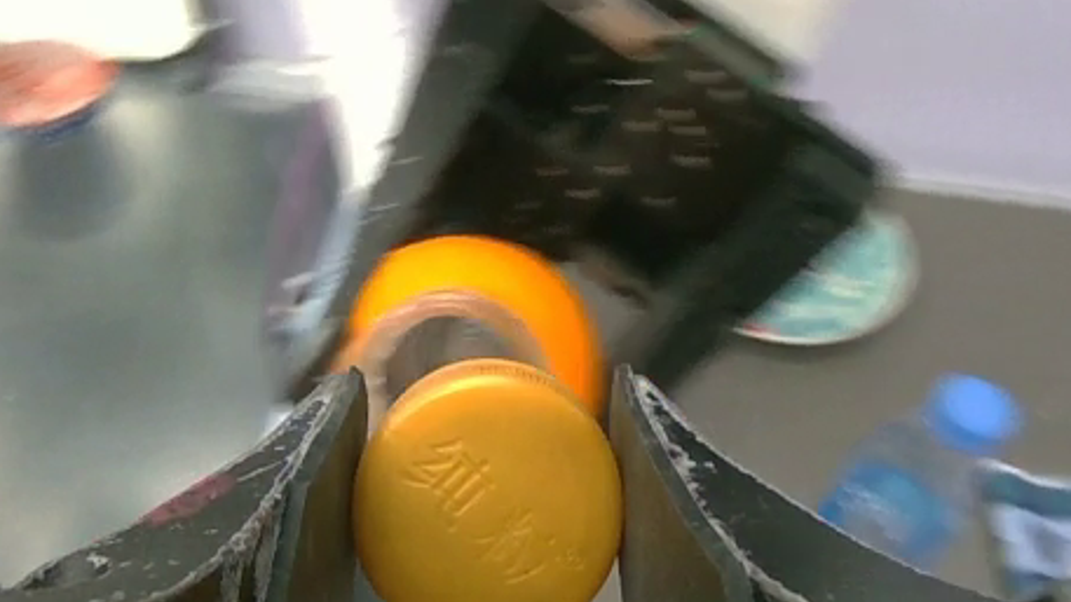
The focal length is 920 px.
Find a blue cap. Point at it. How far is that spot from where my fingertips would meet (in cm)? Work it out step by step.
Where the fingertips would meet: at (494, 394), depth ≈ 14.9 cm
Blue cap: at (973, 415), depth ≈ 41.9 cm
Ahead = object depth - fingertip depth = 41.9 - 14.9 = 27.0 cm
Right of the fingertips ≈ 21.3 cm
Down from the fingertips ≈ 4.7 cm
Total distance = √(ahead² + right² + down²) = √(27.0² + 21.3² + 4.7²) = 34.7 cm
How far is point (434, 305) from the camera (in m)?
0.19
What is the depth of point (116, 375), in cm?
65.3
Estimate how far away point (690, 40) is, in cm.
20.5
